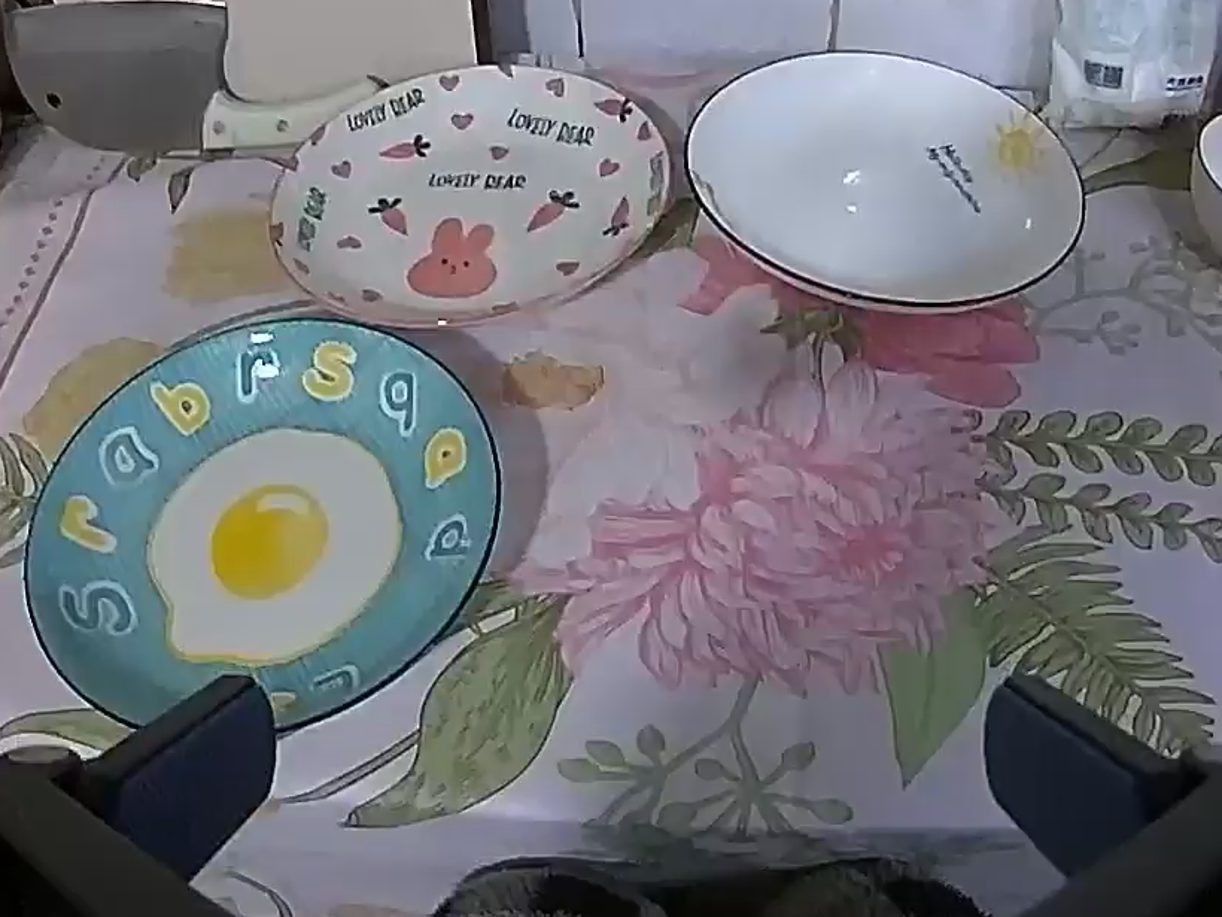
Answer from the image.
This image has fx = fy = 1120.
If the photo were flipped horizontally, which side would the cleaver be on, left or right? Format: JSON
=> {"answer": "right"}
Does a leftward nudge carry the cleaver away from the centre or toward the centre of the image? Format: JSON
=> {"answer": "away from the centre"}
